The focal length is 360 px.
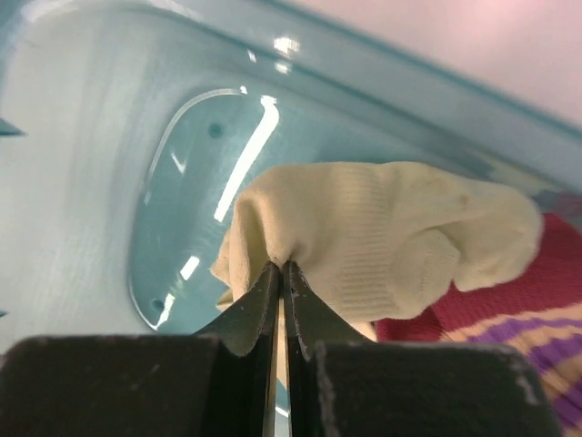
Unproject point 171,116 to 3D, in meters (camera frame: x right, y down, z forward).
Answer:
(-0.069, -0.061, 0.204)

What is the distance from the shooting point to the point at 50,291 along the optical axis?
0.27 m

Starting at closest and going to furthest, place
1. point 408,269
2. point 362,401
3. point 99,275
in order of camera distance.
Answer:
point 362,401
point 408,269
point 99,275

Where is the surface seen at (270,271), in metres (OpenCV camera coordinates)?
(-0.007, 0.018, 0.126)

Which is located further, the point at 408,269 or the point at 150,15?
the point at 150,15

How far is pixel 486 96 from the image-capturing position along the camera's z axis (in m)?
0.16

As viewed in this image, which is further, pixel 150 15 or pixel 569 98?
pixel 150 15

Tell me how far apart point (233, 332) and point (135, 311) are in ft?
0.70

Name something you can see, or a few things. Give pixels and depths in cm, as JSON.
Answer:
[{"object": "socks", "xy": [382, 237], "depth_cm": 14.9}, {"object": "teal tub", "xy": [109, 182], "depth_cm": 22.8}]

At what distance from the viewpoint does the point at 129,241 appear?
0.24 m

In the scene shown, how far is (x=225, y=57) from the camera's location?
0.19 m

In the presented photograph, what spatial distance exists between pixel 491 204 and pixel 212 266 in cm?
14.6

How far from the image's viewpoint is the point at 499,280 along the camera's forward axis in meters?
0.15

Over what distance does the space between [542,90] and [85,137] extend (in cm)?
25.0

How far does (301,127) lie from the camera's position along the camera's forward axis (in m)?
0.19

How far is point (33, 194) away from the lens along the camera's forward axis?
24.6 centimetres

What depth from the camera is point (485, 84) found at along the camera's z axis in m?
0.16

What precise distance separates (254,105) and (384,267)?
0.354ft
